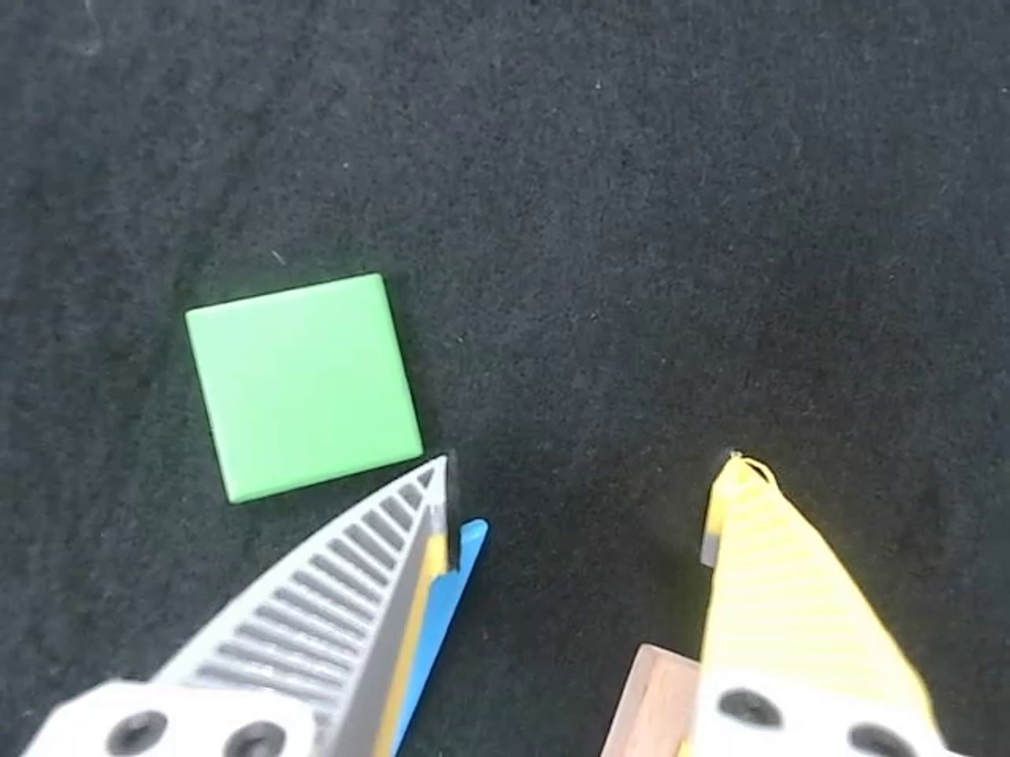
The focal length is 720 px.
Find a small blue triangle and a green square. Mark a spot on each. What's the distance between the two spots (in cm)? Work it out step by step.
Small blue triangle: pixel (444, 595), depth ≈ 13.0 cm
Green square: pixel (300, 366), depth ≈ 12.6 cm
Difference across the image ≈ 4.8 cm
Depth difference = 13.0 - 12.6 = 0.4 cm
Total distance = √(difference across the image² + depth difference²) = √(4.8² + 0.4²) = 4.8 cm
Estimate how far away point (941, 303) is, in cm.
16.0
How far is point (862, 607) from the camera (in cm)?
9.2
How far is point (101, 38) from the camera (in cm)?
13.4
